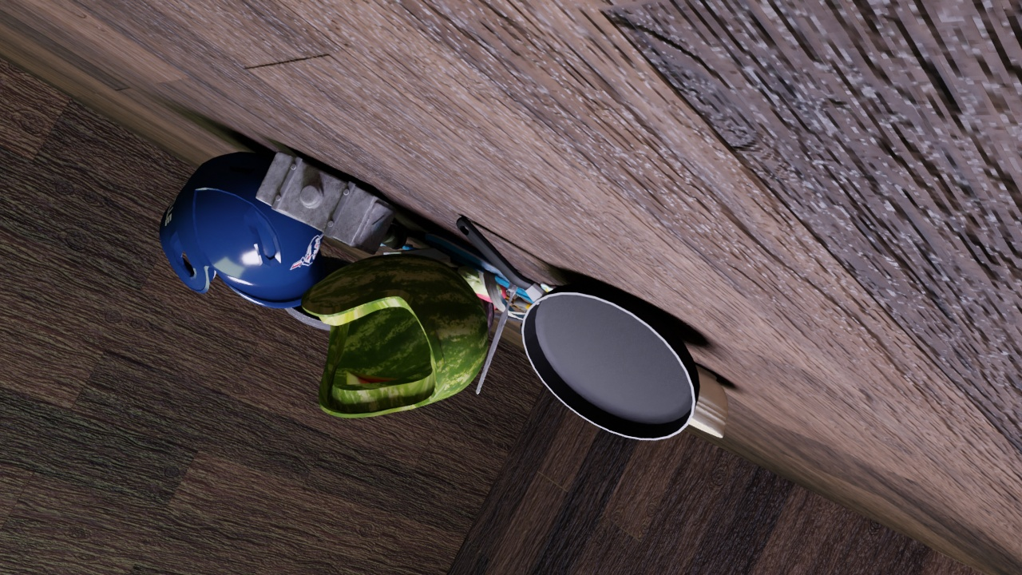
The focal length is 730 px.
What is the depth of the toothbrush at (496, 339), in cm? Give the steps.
Edges: (485, 272), (477, 394)
Physical span across the view ≈ 17.0 cm
Span in pixels = √((485 - 477)² + (394 - 272)²) = 122 px
Distance = focal length · physical span / span in pixels = 730 · 17.0 / 122 = 101.7 cm
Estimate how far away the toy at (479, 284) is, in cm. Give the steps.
Edges: (458, 269), (505, 298)
Physical span across the view ≈ 9.2 cm
Span in pixels = √((505 - 458)² + (298 - 269)²) = 55 px
Distance = focal length · physical span / span in pixels = 730 · 9.2 / 55 = 122.1 cm
